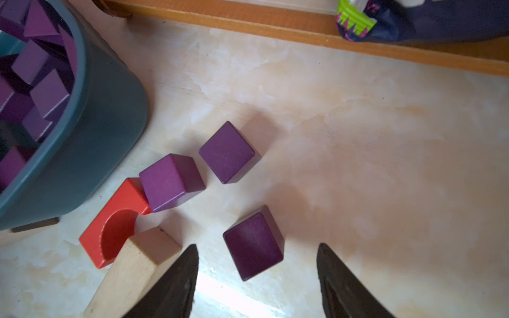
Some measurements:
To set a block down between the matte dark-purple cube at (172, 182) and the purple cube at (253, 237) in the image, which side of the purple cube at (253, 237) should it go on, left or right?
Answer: left
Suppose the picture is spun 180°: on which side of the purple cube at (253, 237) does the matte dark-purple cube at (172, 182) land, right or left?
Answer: right
